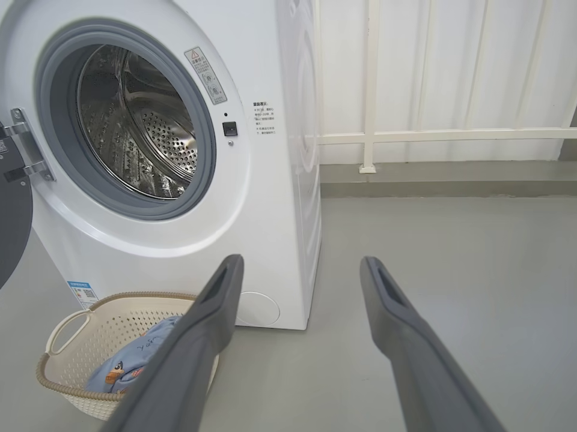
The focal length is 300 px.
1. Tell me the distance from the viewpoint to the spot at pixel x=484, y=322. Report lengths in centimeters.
Its depth is about 62.9 cm.
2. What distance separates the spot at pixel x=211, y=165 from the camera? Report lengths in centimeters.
Approximately 50.2 cm.
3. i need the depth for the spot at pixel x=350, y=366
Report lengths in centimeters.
Approximately 57.6 cm.
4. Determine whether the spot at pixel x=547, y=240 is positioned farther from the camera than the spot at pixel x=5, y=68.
Yep.
